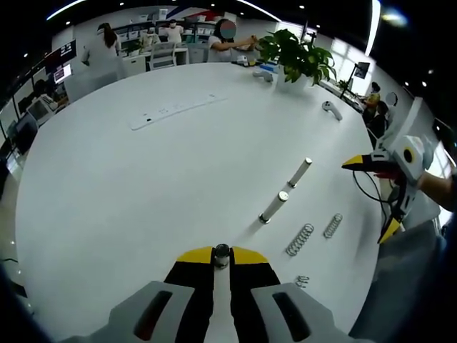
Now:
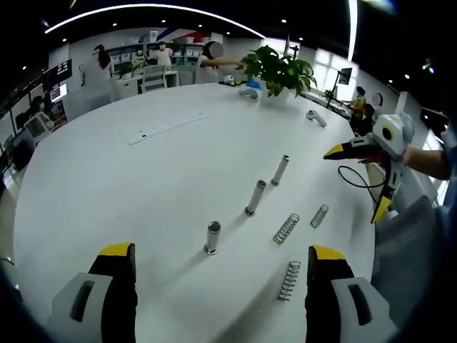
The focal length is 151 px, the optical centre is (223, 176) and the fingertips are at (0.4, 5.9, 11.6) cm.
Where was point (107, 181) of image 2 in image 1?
[109, 173]
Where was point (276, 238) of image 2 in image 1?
[289, 250]
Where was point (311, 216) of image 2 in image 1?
[324, 225]
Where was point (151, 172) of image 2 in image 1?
[156, 163]
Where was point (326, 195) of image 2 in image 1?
[340, 202]
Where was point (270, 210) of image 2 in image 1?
[284, 218]
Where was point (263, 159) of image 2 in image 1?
[278, 154]
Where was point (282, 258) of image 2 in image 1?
[292, 272]
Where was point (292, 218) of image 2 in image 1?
[306, 228]
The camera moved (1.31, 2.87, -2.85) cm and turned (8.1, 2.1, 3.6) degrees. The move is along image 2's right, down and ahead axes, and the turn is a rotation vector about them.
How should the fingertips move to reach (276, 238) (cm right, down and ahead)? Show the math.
Match in image 1: (289, 250)
Lens distortion: too large to triangulate
Depth by eye ≈ 17.8 cm
Right of the camera ≈ 6.9 cm
Down from the camera ≈ 8.1 cm
From the fingertips = (right, down, depth) − fingertips = (6.9, 8.1, 17.8) − (0.4, 5.9, 11.6) = (6.5, 2.2, 6.2) cm
Between the fingers? no
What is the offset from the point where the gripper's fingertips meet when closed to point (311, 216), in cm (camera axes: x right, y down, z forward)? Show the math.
Match in image 1: (324, 225)
Lens distortion: too large to triangulate
Depth by eye ≈ 21.3 cm
Right of the camera ≈ 14.5 cm
Down from the camera ≈ 6.5 cm
From the fingertips = (right, down, depth) − fingertips = (14.5, 6.5, 21.3) − (0.4, 5.9, 11.6) = (14.1, 0.6, 9.7) cm
Between the fingers? no
